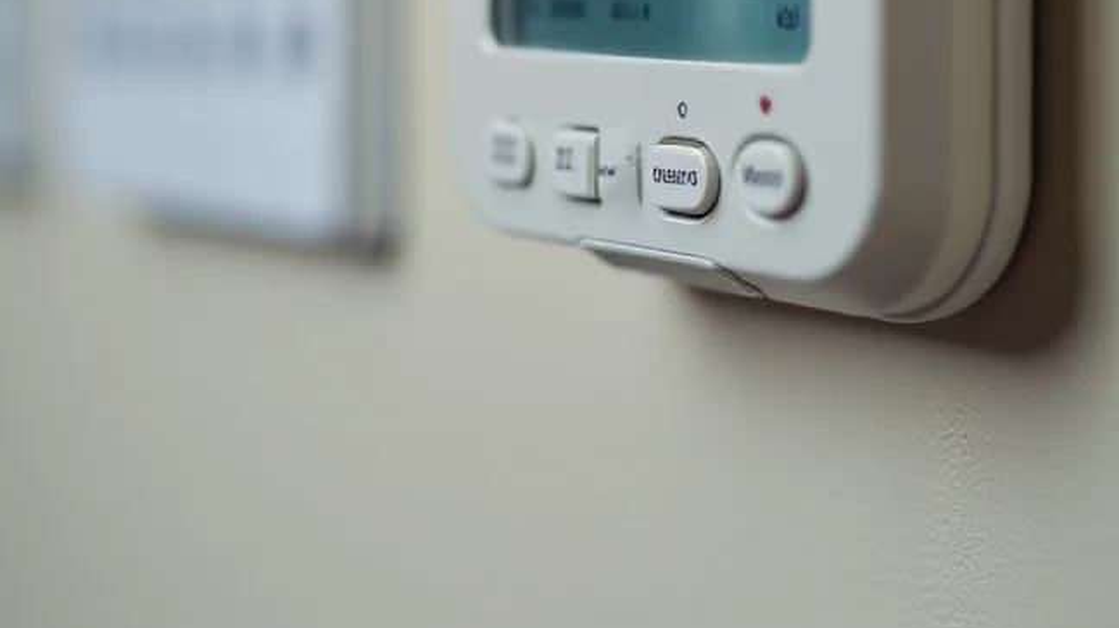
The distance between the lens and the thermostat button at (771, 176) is 44 cm.
